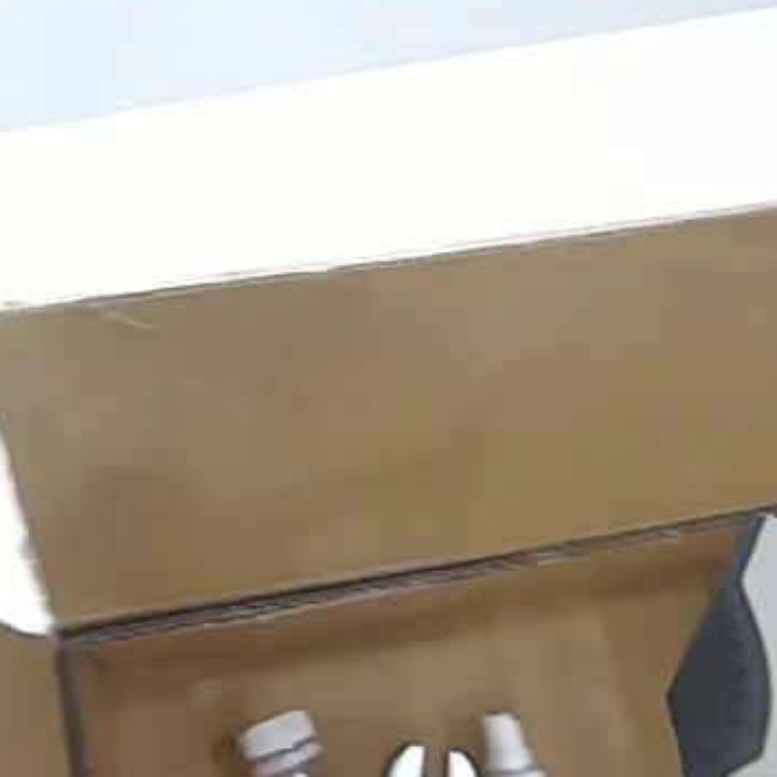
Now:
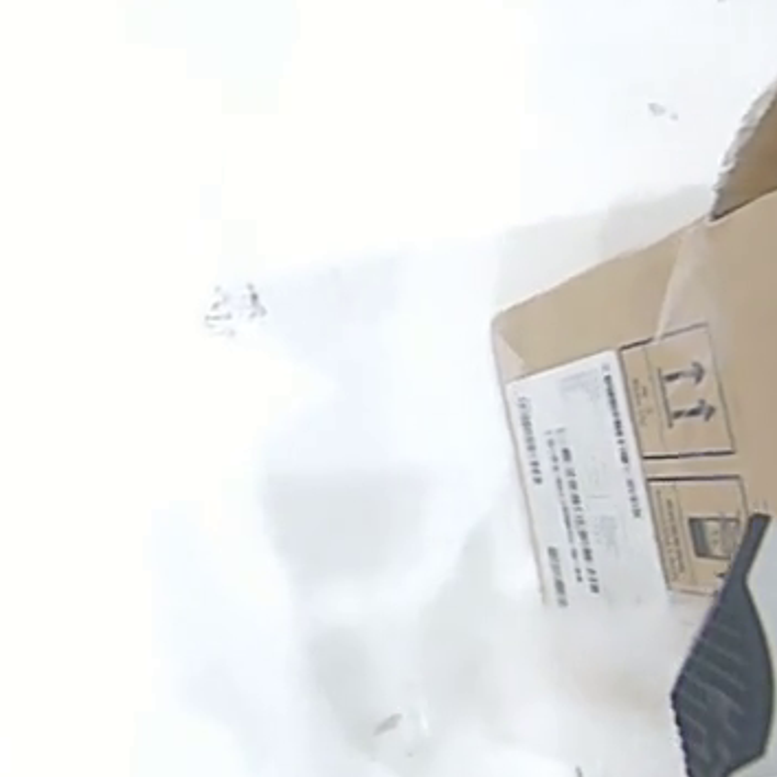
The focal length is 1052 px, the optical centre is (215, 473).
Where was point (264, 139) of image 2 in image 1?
hidden
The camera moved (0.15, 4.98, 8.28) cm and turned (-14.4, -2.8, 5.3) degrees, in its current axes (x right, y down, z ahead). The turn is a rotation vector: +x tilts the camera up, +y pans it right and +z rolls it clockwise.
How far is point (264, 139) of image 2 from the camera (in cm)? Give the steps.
Same point in image 1: hidden, so can't triangulate
Depth: about 36.5 cm
